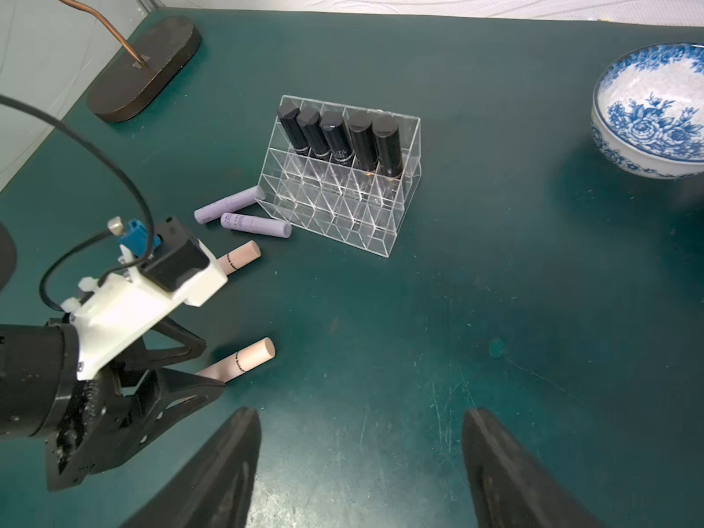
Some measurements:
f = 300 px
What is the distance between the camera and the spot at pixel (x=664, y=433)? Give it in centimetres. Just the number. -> 20.3
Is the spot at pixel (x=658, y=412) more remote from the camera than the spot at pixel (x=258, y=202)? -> No.
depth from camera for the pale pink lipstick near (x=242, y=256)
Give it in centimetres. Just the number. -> 31.5
